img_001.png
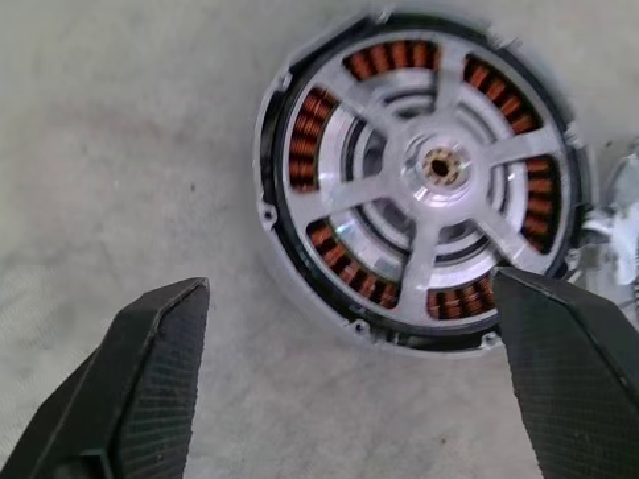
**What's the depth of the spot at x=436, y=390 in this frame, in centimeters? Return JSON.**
{"result_cm": 14.7}

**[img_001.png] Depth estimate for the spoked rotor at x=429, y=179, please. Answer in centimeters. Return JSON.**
{"result_cm": 14.2}

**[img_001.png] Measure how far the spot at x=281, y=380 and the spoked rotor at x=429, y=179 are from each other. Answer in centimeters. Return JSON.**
{"result_cm": 6.7}

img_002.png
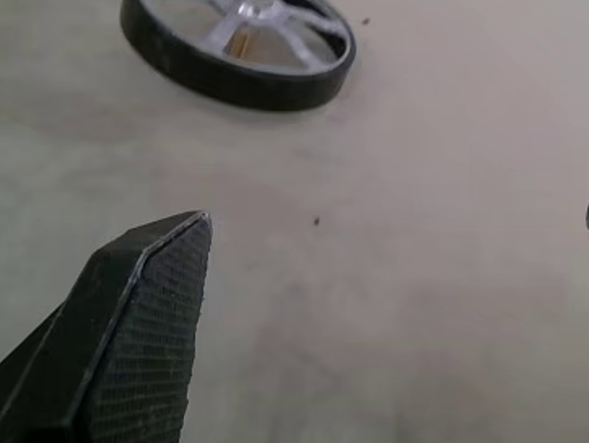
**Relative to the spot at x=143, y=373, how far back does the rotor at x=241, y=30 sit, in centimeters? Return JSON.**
{"result_cm": 13.2}

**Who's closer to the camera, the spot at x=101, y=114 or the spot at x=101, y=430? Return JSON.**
{"result": "spot at x=101, y=430"}

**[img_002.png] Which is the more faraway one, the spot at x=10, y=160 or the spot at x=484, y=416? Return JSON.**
{"result": "spot at x=10, y=160"}

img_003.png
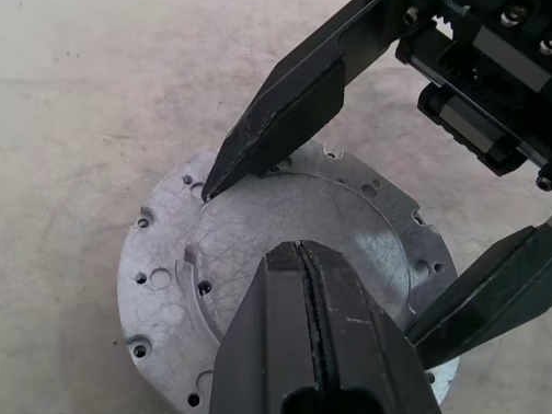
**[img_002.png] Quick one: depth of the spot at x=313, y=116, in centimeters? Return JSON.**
{"result_cm": 20.4}

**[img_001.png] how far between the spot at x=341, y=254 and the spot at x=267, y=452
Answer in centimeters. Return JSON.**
{"result_cm": 5.5}

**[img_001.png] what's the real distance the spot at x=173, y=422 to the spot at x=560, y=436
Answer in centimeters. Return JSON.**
{"result_cm": 5.8}

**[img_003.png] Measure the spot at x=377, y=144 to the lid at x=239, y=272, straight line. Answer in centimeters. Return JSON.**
{"result_cm": 11.8}

